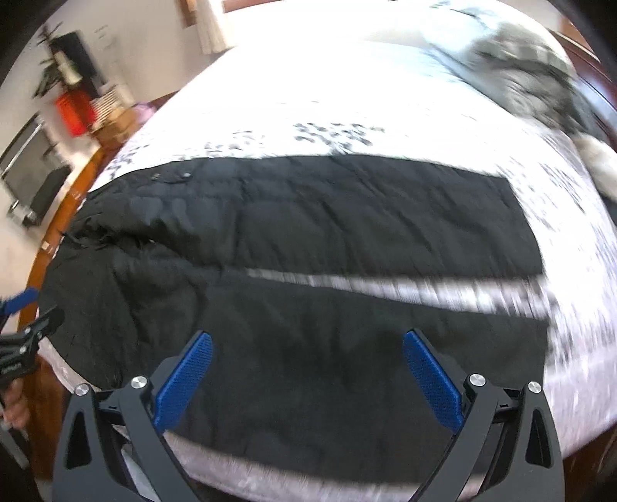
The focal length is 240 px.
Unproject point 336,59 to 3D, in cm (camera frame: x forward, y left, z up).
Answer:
(68.8, -11.4, 81.9)

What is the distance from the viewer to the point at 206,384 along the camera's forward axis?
0.698 ft

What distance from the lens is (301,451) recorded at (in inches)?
6.79

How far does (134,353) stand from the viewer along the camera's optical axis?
0.230 metres

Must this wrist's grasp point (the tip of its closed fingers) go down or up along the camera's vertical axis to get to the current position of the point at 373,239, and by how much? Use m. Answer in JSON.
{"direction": "up", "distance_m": 0.064}

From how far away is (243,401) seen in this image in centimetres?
20.5

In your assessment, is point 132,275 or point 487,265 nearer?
point 487,265

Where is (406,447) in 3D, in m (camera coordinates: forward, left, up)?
(0.152, -0.088, -0.166)

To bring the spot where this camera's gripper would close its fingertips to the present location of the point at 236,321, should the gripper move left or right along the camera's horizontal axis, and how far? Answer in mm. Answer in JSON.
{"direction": "left", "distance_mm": 79}

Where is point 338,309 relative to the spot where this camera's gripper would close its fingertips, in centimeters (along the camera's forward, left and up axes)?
(10.8, -2.9, -1.1)

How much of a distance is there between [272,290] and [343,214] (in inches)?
5.05

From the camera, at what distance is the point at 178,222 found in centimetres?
30.2

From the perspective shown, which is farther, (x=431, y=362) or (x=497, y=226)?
(x=497, y=226)

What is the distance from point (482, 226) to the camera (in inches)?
9.89

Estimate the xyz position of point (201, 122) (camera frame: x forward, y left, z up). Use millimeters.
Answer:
(496, 282, 367)

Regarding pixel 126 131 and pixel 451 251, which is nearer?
pixel 451 251

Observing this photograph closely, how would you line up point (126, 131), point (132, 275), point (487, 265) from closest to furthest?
point (487, 265) → point (132, 275) → point (126, 131)

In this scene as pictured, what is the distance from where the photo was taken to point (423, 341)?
3.99 inches

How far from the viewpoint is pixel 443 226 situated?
26.9 centimetres

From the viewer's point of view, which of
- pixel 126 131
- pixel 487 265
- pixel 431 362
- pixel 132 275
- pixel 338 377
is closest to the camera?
pixel 431 362

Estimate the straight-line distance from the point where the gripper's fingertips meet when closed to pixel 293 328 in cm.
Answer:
11.1

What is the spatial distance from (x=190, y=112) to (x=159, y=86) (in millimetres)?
1877

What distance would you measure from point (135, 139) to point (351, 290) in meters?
0.792

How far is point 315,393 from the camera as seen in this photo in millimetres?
201

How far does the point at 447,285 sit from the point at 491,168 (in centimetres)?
29.6

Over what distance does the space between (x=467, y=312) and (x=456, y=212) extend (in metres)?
0.134

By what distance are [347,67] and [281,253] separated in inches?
31.52
